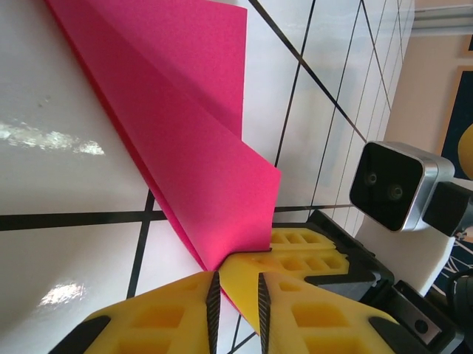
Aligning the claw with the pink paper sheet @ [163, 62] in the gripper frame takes 25 mm to the left and 64 mm up.
